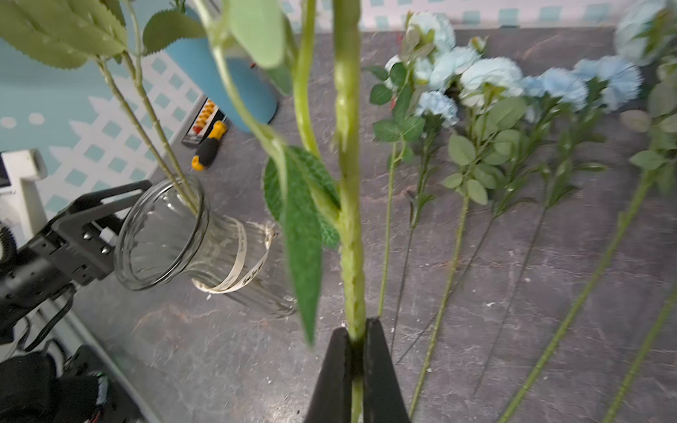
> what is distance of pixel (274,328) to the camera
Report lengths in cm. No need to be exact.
About 42 centimeters.
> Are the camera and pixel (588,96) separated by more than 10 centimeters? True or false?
true
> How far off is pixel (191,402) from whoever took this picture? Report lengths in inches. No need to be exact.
Looks like 17 inches.
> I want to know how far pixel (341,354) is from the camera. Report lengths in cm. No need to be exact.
It's 9 centimeters away.
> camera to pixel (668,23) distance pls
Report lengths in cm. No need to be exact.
That's 29 centimeters.
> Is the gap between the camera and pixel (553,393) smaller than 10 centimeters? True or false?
false
